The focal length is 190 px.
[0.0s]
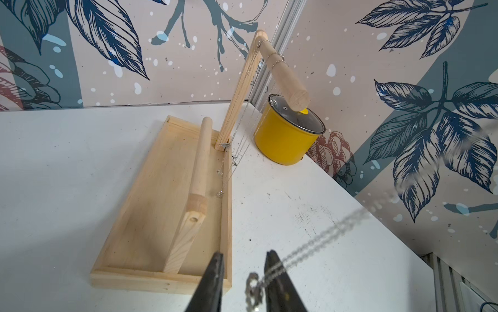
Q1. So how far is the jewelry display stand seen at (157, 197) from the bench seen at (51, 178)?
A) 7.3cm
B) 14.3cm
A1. B

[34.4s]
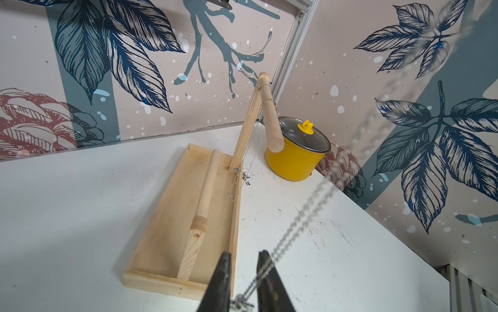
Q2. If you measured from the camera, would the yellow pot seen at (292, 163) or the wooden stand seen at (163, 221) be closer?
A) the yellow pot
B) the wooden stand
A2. B

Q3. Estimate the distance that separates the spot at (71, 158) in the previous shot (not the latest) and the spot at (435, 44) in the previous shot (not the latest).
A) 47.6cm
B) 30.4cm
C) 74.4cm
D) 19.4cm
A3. C

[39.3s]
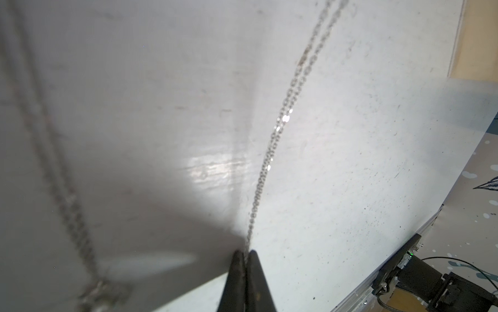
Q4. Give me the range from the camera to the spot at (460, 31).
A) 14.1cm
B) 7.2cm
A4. A

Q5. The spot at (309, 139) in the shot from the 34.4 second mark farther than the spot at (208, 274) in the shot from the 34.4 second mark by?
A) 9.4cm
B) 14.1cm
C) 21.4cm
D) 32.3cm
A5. C

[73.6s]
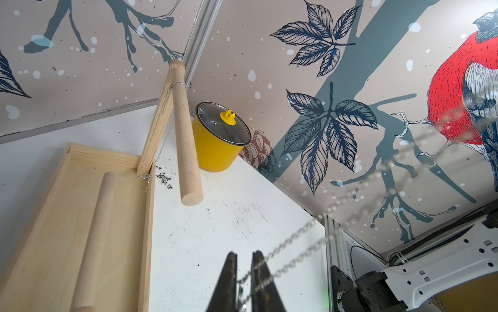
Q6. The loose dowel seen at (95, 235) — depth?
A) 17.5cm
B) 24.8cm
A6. A

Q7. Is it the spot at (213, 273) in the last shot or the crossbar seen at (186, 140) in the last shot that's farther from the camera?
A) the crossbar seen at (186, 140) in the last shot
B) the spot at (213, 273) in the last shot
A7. B

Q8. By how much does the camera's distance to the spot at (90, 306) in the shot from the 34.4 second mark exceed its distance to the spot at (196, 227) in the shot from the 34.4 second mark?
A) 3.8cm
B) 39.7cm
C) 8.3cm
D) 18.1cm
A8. A

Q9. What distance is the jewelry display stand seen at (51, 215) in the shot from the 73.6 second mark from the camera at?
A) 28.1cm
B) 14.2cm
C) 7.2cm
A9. A

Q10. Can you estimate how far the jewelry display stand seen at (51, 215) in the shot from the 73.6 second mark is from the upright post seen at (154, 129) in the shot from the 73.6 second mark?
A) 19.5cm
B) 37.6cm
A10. A

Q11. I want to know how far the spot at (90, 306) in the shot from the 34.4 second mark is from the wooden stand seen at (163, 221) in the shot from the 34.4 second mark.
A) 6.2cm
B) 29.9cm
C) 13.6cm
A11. C

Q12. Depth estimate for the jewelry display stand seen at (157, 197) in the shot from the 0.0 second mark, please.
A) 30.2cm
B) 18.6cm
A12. A

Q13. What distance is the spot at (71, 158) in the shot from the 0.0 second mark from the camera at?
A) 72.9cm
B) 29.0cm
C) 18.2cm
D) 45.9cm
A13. B

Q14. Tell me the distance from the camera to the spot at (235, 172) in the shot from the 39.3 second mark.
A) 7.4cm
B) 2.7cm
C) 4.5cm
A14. A

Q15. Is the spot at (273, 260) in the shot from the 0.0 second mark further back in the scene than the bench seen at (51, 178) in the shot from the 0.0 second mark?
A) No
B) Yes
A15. A

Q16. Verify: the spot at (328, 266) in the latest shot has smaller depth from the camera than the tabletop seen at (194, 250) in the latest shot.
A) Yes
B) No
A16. B

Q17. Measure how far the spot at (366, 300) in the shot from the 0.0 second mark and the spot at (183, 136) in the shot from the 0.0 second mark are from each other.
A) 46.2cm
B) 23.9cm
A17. A

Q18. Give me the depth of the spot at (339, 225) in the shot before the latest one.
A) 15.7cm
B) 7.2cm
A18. A

